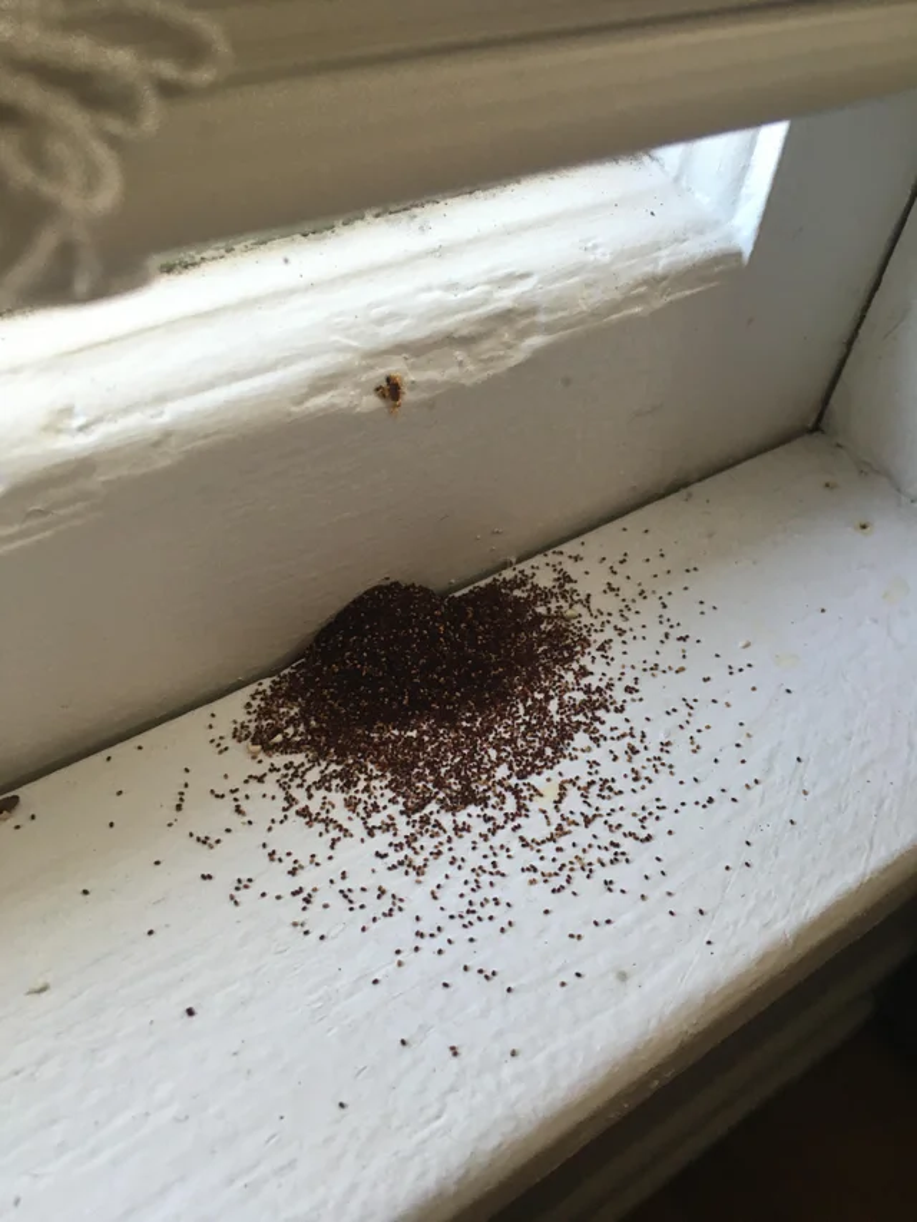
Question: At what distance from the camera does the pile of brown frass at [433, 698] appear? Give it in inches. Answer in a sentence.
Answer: From the viewpoint of this photo, the pile of brown frass at [433, 698] is 8.1 in away.

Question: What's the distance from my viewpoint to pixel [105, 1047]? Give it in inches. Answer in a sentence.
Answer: The estimated depth of pixel [105, 1047] from the camera is 7.0 in.

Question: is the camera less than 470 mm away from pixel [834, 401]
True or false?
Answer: true

